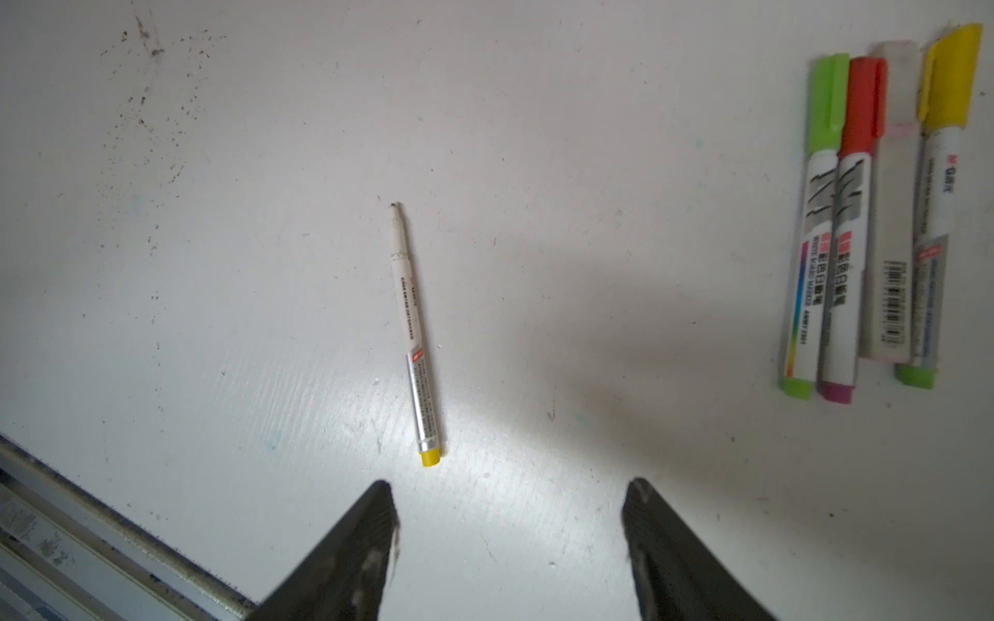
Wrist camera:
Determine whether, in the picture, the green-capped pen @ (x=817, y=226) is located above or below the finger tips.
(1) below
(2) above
2
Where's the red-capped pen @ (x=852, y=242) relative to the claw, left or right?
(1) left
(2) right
2
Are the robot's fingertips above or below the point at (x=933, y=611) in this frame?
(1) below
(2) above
2
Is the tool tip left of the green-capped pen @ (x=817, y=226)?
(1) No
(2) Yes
2
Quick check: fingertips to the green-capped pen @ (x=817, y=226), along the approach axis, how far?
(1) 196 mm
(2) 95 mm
2
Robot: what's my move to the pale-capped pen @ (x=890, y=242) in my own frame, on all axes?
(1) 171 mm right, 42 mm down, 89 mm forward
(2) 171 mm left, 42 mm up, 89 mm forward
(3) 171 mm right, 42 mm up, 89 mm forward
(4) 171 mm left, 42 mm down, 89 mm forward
3
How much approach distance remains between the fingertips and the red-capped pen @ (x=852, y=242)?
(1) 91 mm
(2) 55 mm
1
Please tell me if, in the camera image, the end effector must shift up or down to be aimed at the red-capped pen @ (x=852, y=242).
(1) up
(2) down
1
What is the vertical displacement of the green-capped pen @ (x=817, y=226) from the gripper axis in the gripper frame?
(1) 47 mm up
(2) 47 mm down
1
